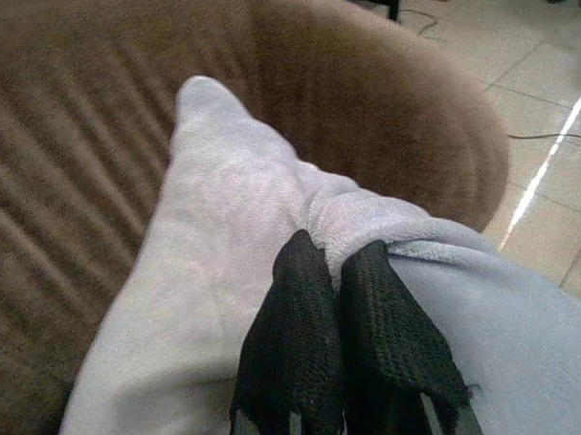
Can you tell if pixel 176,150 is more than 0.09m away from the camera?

Yes

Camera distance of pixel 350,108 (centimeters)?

About 44.5cm from the camera.

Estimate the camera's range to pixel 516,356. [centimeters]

It's roughly 8.0cm from the lens.

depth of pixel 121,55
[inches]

Estimated at 15.9in.

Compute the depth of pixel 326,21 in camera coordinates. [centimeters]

I'd say 43.4cm.

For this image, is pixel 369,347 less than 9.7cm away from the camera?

Yes

